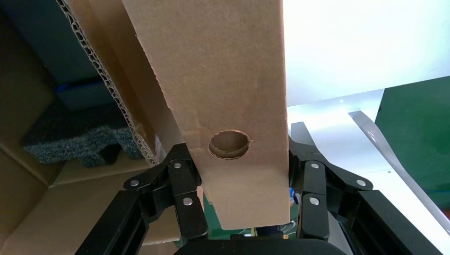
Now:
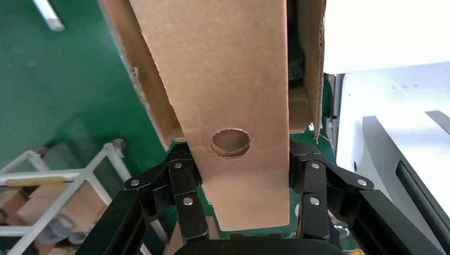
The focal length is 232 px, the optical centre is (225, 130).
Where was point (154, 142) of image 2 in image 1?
hidden
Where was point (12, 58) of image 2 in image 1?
out of view
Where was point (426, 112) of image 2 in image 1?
[349, 113]
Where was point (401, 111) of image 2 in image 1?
[326, 116]
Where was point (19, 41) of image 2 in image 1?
out of view
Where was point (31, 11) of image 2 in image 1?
out of view
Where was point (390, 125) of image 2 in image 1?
[316, 132]
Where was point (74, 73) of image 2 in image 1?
out of view
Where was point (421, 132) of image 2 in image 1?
[344, 140]
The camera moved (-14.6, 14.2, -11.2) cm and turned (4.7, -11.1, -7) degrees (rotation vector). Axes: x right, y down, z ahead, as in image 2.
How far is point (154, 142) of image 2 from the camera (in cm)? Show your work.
In image 1: hidden, so can't triangulate
Depth ≈ 158.1 cm
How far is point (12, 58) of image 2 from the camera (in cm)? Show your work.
In image 1: out of view, so can't triangulate
Depth ≈ 133.2 cm
